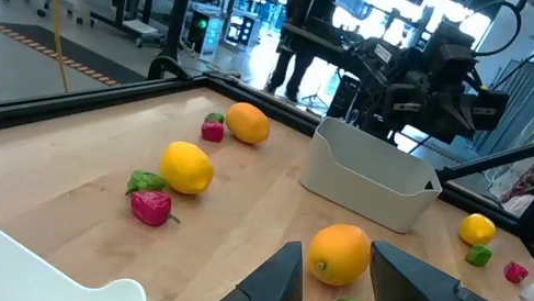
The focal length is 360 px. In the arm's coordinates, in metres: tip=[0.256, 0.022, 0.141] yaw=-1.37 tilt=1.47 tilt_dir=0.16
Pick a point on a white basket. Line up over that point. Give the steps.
White basket: at (11, 293)
Going straight down, the gripper lands: below the picture
Gap right in the picture: about -0.130 m
Gap up in the picture: about 0.055 m
Picture right, in the arm's axes = (cos(yaw), sin(yaw)) = (cos(-1.37), sin(-1.37)) = (0.199, -0.980)
Picture up, in the arm's axes = (-sin(yaw), cos(yaw)) = (0.980, 0.199)
Move = gap right * picture right + gap up * picture up = -0.130 * (0.199, -0.980) + 0.055 * (0.980, 0.199) = (0.028, 0.138) m
Target = tip + move = (0.256, 0.022) + (0.028, 0.138) = (0.284, 0.160) m
Length of the move = sqrt(0.028^2 + 0.138^2) = 0.141 m
Lined up already (within 0.02 m)? 0.141 >= 0.02, so no
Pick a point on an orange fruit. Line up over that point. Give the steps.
Orange fruit: at (340, 245)
Going straight down, the gripper lands: below the picture
Gap right in the picture: about 0.064 m
Gap up in the picture: about 0.186 m
Picture right, in the arm's axes = (cos(yaw), sin(yaw)) = (cos(-1.37), sin(-1.37)) = (0.199, -0.980)
Picture up, in the arm's axes = (-sin(yaw), cos(yaw)) = (0.980, 0.199)
Move = gap right * picture right + gap up * picture up = 0.064 * (0.199, -0.980) + 0.186 * (0.980, 0.199) = (0.195, -0.026) m
Target = tip + move = (0.256, 0.022) + (0.195, -0.026) = (0.451, -0.004) m
Length of the move = sqrt(0.195^2 + (-0.026)^2) = 0.197 m
Lined up already (within 0.02 m)? 0.197 >= 0.02, so no
